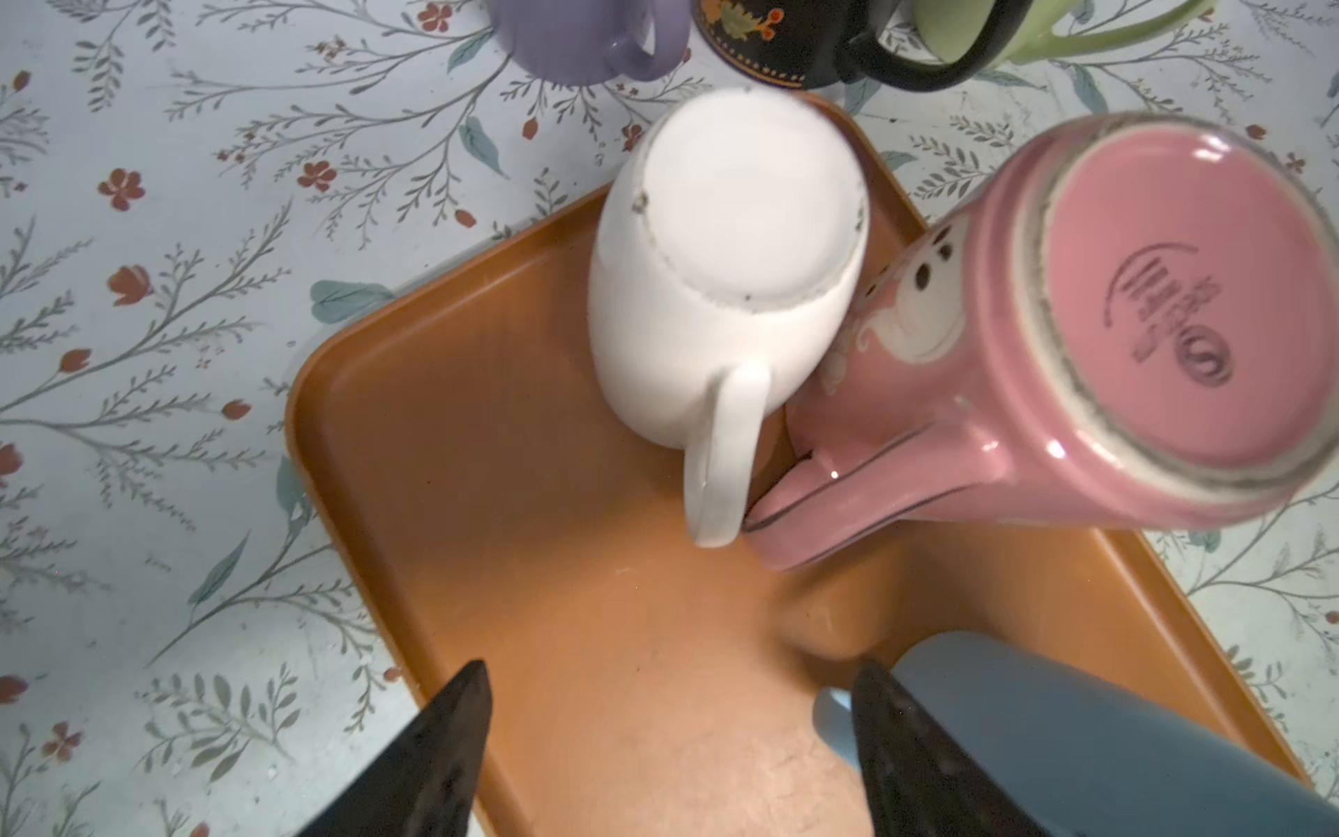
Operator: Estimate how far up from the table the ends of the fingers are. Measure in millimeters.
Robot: 96
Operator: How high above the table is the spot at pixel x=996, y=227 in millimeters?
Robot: 117
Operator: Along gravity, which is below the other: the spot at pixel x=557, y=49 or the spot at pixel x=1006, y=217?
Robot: spot at pixel x=557, y=49
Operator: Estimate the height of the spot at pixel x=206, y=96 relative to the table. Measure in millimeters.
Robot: 0
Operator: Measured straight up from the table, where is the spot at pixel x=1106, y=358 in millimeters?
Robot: 117
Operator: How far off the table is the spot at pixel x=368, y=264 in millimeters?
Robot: 0
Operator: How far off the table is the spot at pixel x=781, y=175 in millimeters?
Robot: 105
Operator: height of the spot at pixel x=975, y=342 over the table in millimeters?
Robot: 112
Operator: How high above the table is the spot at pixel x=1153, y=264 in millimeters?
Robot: 116
